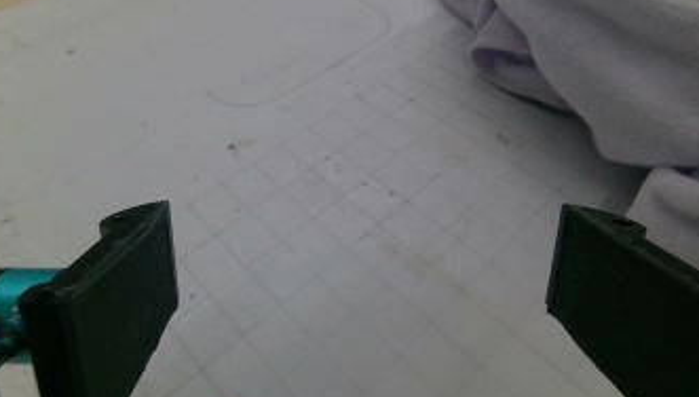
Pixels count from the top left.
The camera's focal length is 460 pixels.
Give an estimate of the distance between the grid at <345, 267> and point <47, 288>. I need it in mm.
144 millimeters
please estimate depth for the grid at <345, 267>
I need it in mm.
199 millimeters
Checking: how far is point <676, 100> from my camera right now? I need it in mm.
201 millimeters
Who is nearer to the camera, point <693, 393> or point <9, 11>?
Point <693, 393>
